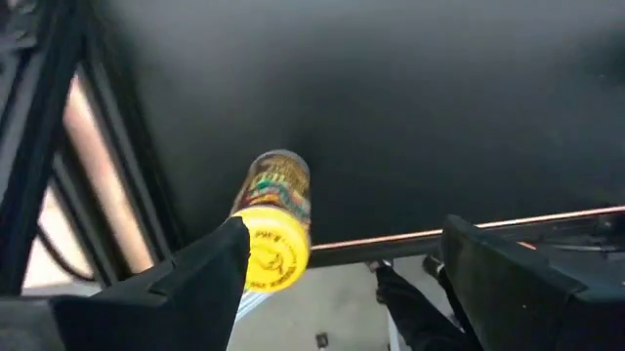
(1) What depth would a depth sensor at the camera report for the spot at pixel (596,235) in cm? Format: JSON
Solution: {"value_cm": 29}
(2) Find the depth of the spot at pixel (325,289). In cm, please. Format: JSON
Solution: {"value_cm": 127}
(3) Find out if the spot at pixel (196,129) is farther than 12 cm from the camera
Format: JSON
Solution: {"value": true}
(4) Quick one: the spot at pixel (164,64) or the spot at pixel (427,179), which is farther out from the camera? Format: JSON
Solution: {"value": "spot at pixel (427,179)"}
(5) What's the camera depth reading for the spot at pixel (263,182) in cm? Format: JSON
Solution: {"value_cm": 20}
